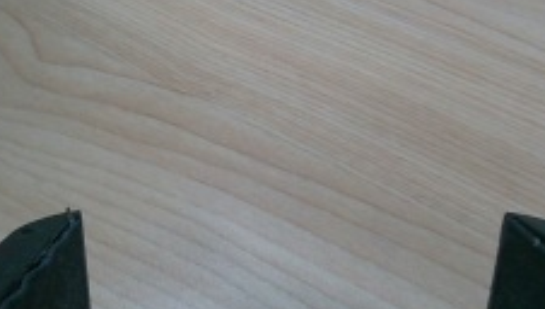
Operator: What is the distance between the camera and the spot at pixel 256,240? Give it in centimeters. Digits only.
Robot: 14.5
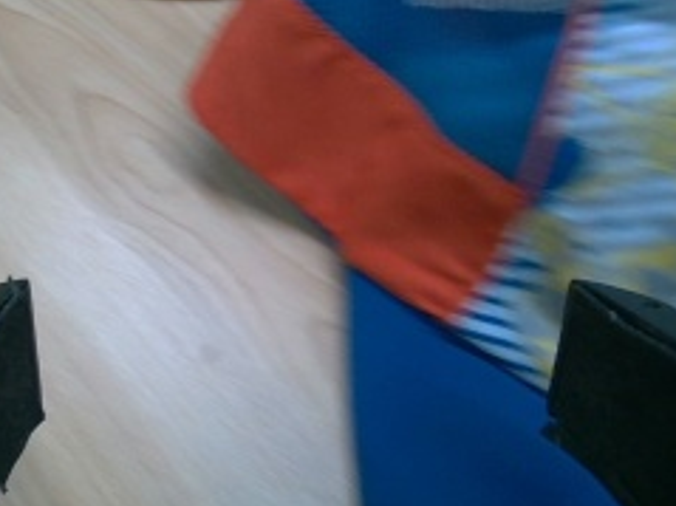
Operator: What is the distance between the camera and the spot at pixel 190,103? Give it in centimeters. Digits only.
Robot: 15.4
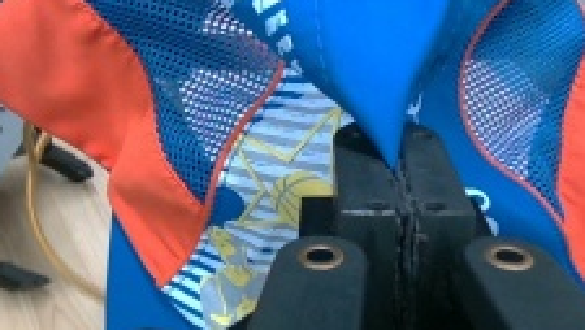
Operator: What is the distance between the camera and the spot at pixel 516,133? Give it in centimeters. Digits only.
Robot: 13.2
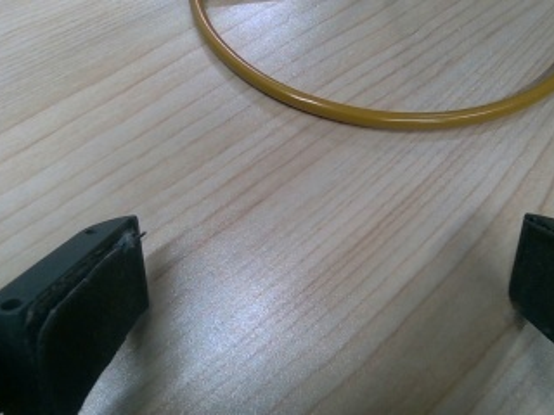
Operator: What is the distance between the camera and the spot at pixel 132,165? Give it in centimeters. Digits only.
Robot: 11.4
